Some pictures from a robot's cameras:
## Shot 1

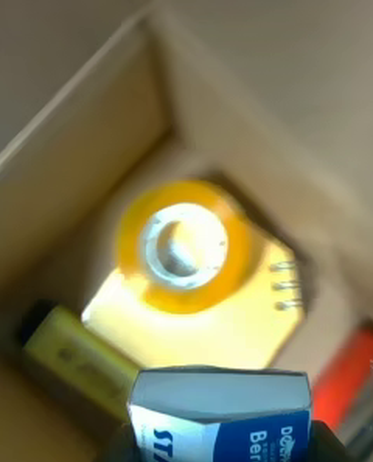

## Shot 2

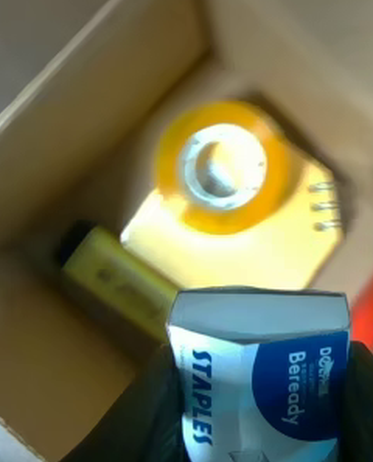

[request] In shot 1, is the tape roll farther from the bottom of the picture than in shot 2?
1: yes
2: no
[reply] 2
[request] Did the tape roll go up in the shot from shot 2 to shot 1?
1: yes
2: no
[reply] 2
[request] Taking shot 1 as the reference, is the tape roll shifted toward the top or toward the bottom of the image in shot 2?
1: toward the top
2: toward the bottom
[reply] 1
